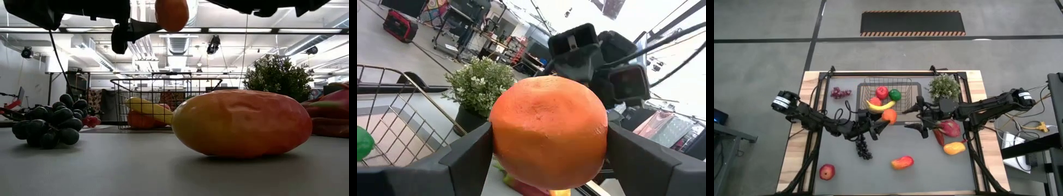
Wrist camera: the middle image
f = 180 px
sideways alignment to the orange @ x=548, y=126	left 3 millimeters
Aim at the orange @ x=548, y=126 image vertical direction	up
